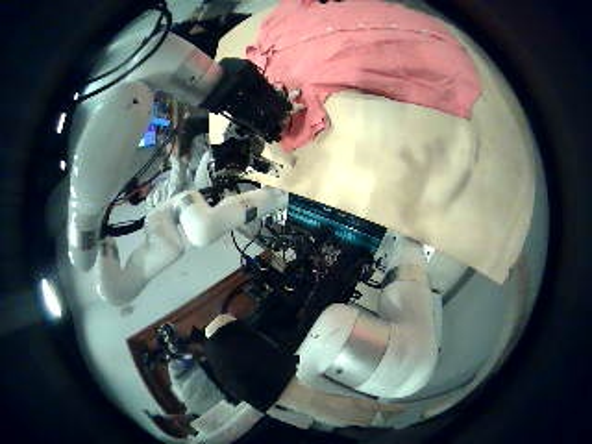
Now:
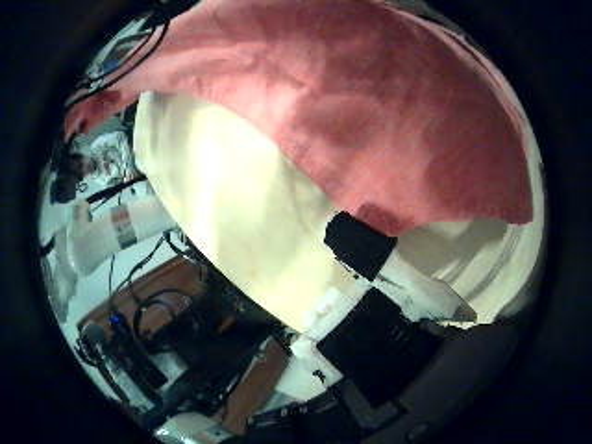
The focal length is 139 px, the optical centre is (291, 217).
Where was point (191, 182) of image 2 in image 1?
[320, 158]
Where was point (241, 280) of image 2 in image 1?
[354, 202]
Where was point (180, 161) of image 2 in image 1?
[308, 151]
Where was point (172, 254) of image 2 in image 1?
[238, 264]
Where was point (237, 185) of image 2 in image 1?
[353, 151]
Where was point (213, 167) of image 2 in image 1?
[338, 147]
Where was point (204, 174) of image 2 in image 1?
[332, 152]
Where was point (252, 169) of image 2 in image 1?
[359, 143]
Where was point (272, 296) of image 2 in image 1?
[374, 201]
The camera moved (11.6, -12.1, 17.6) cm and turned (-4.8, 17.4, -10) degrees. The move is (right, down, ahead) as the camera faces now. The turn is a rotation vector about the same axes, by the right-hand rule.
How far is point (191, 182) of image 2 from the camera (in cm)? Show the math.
Match in image 1: (320, 158)
Lens distortion: too large to triangulate
Depth ≈ 13.8 cm
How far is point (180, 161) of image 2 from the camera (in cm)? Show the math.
Match in image 1: (308, 151)
Lens distortion: too large to triangulate
Depth ≈ 13.8 cm
